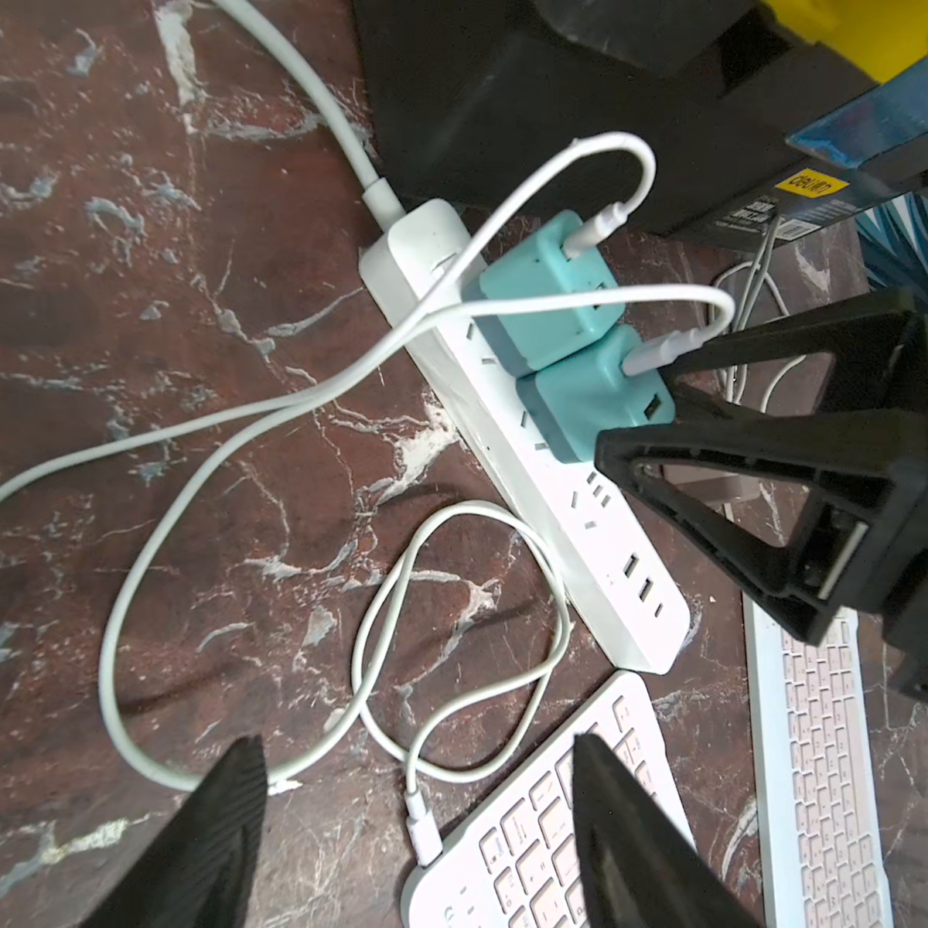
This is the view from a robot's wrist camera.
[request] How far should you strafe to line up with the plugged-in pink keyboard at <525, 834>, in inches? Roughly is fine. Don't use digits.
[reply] Two inches right.
